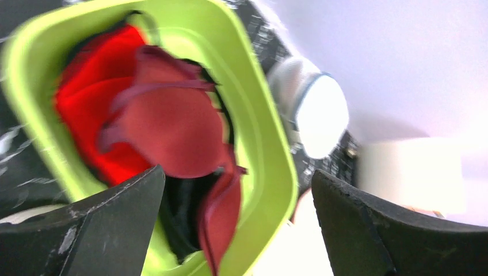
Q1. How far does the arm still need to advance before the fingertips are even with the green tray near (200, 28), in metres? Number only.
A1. 0.27

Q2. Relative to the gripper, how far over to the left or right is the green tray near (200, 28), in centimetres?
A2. 6 left

